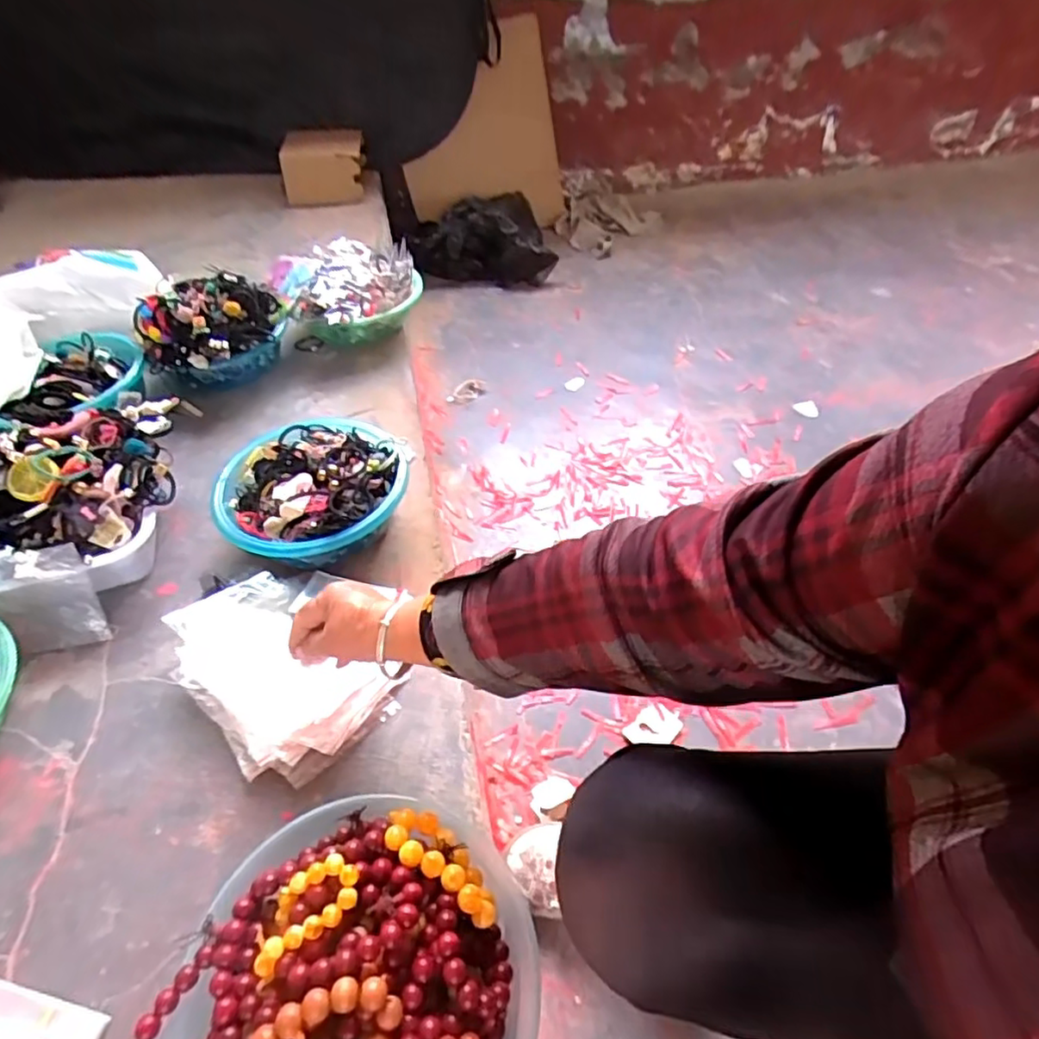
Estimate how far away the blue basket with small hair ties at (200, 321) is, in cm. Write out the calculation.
Endpoints: (132, 318), (285, 318)
True span ~ 23.8 cm
Span in the image = 285 - 132 = 153 px
Focal length ~ 620 px
Distance from the camera = focal length * true span / span in the image = 620 * 23.8 / 153 = 96.4 cm
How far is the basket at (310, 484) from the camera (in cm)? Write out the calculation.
Endpoints: (212, 494), (405, 493)
True span ~ 23.7 cm
Span in the image = sqrt((405 - 212)**2 + (494 - 493)**2) = 193 px
Distance from the camera = focal length * true span / span in the image = 620 * 23.7 / 193 = 76.1 cm
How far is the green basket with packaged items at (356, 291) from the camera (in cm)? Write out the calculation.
Endpoints: (272, 284), (422, 284)
True span ~ 26.4 cm
Span in the image = 422 - 272 = 150 px
Distance from the camera = focal length * true span / span in the image = 620 * 26.4 / 150 = 109.1 cm
